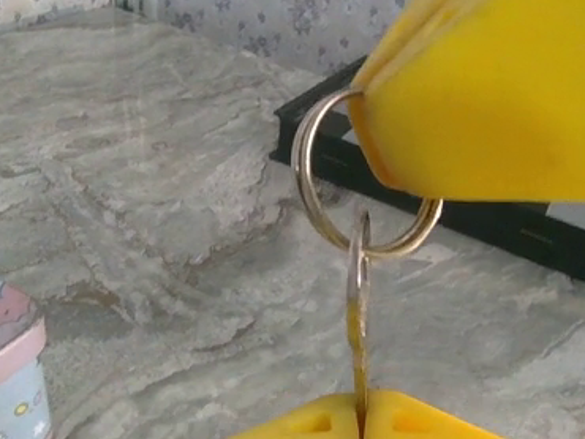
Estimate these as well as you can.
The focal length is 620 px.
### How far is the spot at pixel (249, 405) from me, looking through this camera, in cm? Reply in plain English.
Somewhere near 31.1 cm.

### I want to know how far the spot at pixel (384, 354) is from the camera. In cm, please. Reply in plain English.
I'd say 35.1 cm.

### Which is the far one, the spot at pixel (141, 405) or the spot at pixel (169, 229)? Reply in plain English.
I think the spot at pixel (169, 229).

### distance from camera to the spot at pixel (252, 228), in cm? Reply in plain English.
Its depth is about 42.8 cm.

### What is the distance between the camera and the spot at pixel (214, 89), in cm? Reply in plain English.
60.1 cm or so.

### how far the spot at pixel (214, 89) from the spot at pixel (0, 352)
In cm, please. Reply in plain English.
They're about 41.1 cm apart.

